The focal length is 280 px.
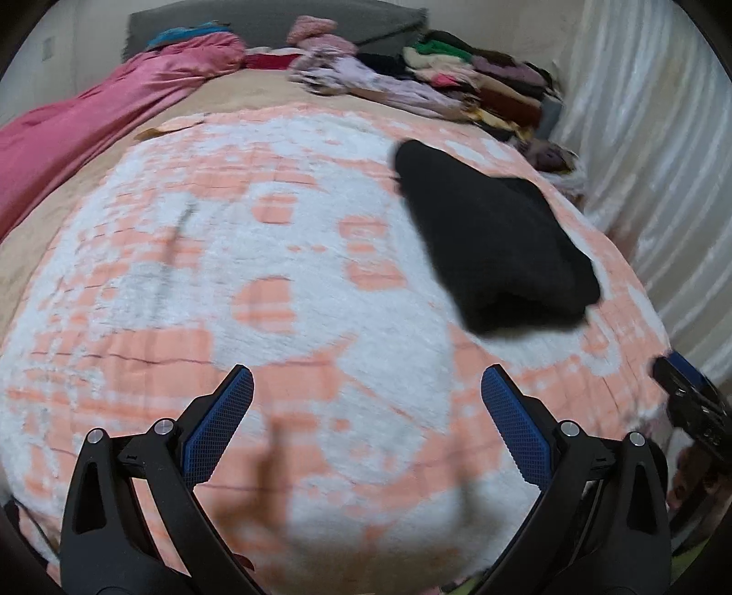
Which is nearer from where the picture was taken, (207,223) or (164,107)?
(207,223)

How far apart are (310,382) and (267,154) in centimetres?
33.4

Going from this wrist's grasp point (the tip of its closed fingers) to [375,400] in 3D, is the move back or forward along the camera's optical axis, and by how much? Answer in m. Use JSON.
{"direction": "forward", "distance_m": 0.032}

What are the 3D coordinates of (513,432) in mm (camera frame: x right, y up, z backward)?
(50, -48, -77)

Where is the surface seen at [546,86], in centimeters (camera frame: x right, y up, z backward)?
(128.7, 146.1, -128.5)

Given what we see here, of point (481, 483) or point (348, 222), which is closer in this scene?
point (481, 483)

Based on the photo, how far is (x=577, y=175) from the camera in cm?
116.2

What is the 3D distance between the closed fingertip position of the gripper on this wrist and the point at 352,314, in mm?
74

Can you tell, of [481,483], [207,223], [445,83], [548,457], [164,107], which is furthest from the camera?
[445,83]

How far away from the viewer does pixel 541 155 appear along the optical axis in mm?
1228

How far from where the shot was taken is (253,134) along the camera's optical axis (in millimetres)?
406

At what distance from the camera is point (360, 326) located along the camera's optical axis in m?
0.196

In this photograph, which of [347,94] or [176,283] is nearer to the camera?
[176,283]

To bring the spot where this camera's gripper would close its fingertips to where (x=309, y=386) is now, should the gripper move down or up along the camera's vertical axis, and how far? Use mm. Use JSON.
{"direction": "down", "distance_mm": 21}

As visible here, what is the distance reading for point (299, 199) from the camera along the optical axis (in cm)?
28.8

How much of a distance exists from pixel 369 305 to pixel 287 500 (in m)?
0.145

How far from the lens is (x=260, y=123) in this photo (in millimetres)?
447

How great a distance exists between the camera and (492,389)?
0.099m

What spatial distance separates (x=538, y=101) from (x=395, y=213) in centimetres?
195.4

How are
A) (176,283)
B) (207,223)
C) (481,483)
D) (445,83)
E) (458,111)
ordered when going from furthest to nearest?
(445,83) → (458,111) → (207,223) → (176,283) → (481,483)

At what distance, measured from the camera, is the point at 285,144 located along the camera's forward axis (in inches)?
15.14

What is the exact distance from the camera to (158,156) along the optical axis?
320 mm

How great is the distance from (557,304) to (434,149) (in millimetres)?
240

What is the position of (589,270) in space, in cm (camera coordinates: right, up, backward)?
(24.2, 2.3, -23.3)

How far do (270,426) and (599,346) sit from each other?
333mm

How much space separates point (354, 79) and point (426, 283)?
86.4 centimetres

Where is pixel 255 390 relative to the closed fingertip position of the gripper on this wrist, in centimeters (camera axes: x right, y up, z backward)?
(-6.4, -2.3, -1.9)
